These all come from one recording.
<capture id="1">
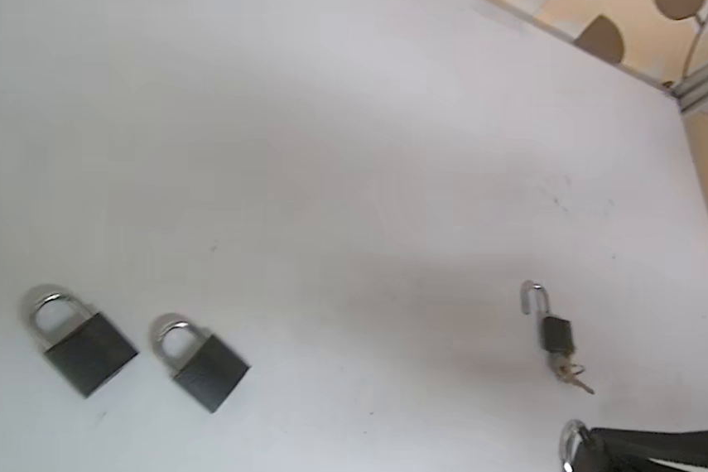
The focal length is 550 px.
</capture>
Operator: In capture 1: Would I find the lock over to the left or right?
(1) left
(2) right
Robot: (1) left
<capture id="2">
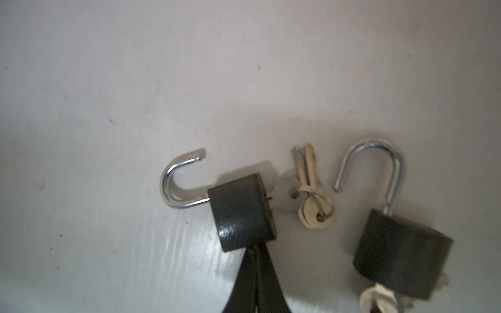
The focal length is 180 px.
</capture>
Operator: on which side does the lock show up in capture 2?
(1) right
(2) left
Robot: (1) right
